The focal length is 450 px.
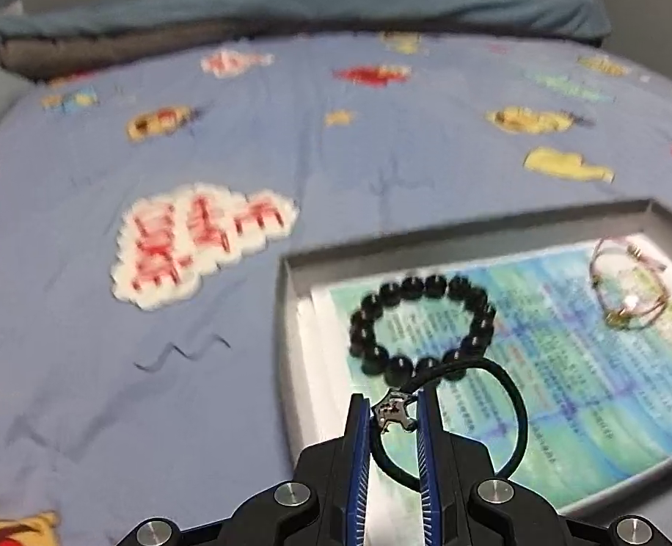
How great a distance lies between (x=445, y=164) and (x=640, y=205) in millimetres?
191

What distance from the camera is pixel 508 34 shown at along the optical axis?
1.012 meters

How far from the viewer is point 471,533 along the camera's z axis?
0.063m

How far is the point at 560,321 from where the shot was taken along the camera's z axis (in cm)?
25.2

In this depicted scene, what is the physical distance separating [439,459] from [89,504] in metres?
0.191

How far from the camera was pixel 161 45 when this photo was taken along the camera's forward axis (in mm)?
896

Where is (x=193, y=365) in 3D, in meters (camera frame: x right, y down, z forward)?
(-0.083, 0.051, 0.247)

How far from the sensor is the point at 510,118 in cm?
53.0

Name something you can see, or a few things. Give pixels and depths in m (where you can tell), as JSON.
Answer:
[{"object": "grey tray", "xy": [290, 325], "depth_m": 0.251}, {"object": "black bead bracelet", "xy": [422, 329]}, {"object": "thin pink-gold bracelet", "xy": [627, 288]}]

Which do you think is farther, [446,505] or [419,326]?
[419,326]

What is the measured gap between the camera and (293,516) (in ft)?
0.221

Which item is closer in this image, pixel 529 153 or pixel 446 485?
pixel 446 485

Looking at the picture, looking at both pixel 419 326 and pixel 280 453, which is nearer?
pixel 280 453

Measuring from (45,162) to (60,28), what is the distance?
2.179ft

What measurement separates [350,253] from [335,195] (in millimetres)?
116

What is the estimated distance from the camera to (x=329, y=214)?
362mm

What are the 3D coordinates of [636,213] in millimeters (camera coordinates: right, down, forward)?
(238, -51, 303)

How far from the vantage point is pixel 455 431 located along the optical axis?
0.668 feet
